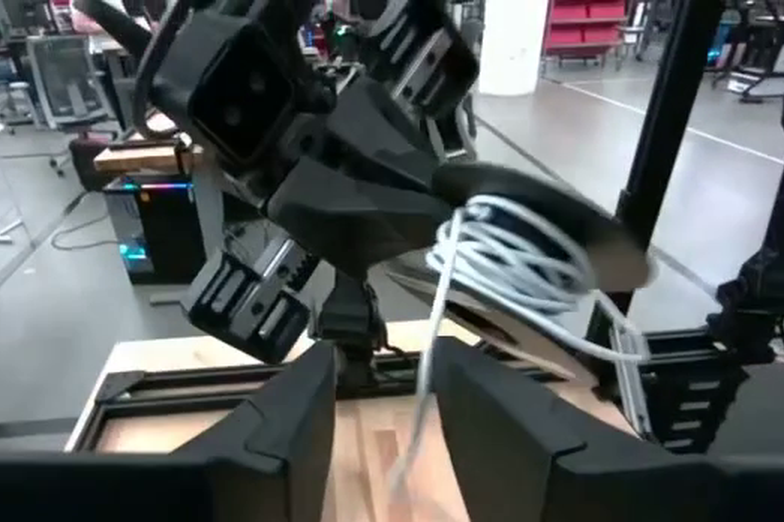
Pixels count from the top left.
remaining gripper advance to the spool located at column 532, row 239:
0.028 m
vertical gripper jog to the spool located at column 532, row 239 in wrist frame:
Up: 0.020 m
the spool located at column 532, row 239 left-right relation to gripper:
Right
